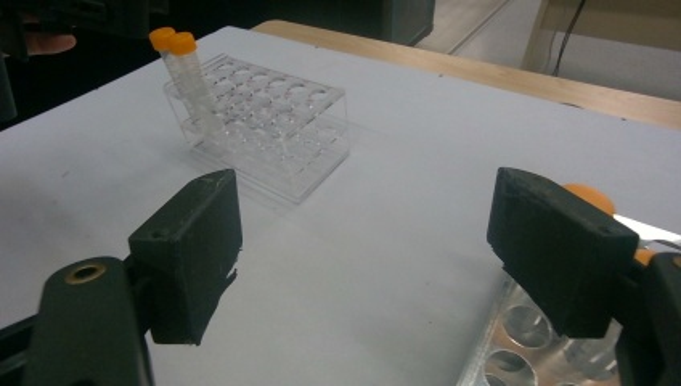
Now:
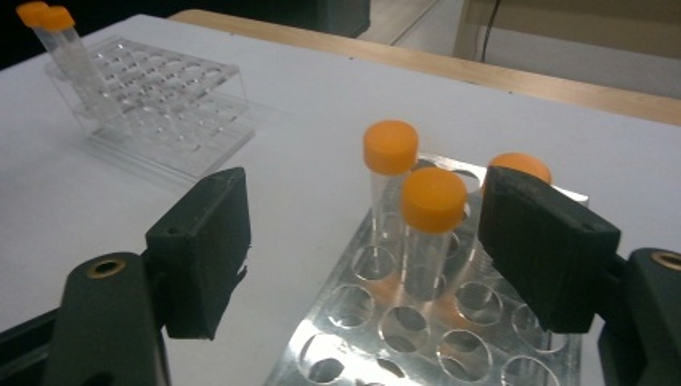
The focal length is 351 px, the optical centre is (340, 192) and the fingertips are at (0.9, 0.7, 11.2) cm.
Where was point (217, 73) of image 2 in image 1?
[322, 95]
